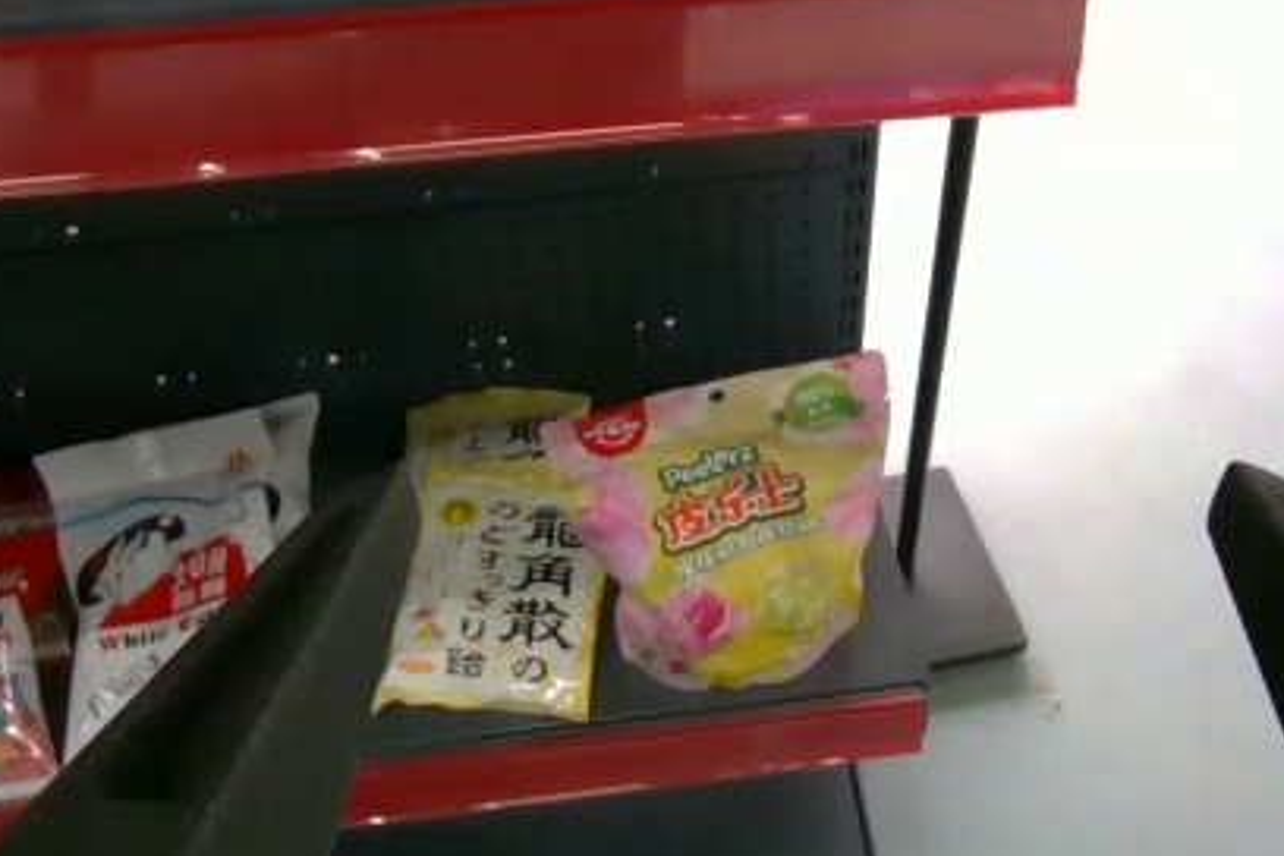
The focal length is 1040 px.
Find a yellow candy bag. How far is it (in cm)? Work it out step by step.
Pixel: (722, 473)
Edges: (605, 563), (878, 502)
Span in the image = sqrt((878 - 605)^2 + (563 - 502)^2) = 280 px
Physical span: about 15.1 cm
Depth = focal length * physical span / span in the image = 1040 * 15.1 / 280 = 56.1 cm
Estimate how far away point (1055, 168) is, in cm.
174.9
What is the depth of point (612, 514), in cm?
53.1
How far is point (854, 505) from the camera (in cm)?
56.0
